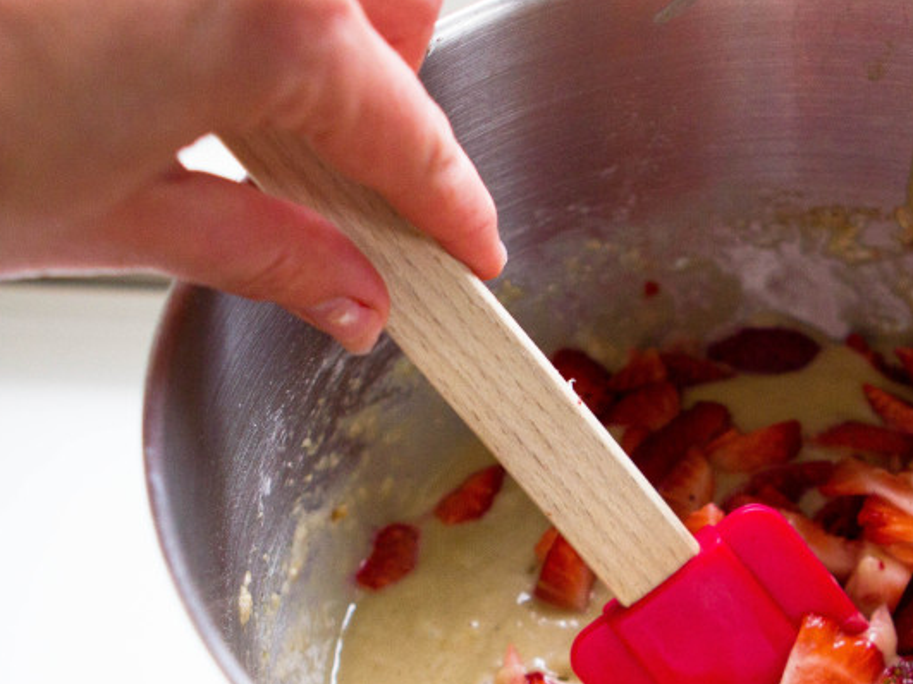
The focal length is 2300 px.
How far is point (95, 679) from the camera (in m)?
0.543
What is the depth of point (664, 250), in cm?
55.5
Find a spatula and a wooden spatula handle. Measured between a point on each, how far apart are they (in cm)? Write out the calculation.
Spatula: at (588, 488), depth: about 46.2 cm
Wooden spatula handle: at (492, 377), depth: about 44.5 cm
Difference in the image plane: about 2.8 cm
Depth difference = 46.2 - 44.5 = 1.7 cm
Total distance = sqrt(difference in the image plane^2 + depth difference^2) = sqrt(2.8^2 + 1.7^2) = 3.3 cm
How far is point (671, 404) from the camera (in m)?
0.574
